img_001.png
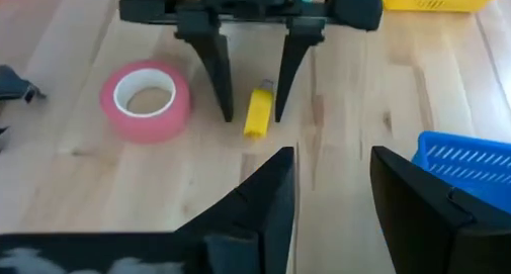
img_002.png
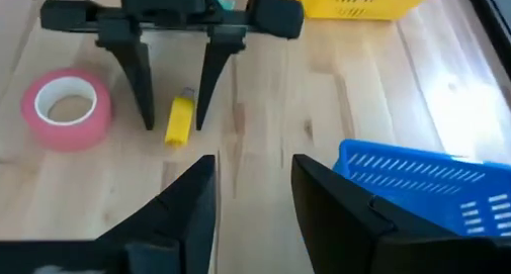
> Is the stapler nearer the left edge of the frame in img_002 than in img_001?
yes
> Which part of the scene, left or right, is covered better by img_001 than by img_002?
left
